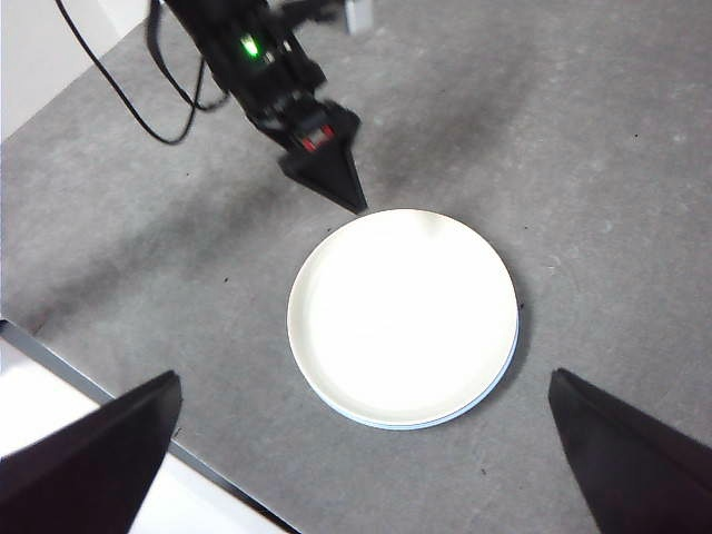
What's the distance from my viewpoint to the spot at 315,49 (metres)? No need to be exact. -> 0.72 m
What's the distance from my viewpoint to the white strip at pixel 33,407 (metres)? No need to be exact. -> 0.49 m
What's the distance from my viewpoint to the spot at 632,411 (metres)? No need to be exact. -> 0.10 m
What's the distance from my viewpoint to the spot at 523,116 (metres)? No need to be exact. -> 0.58 m
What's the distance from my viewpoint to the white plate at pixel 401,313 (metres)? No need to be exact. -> 0.47 m
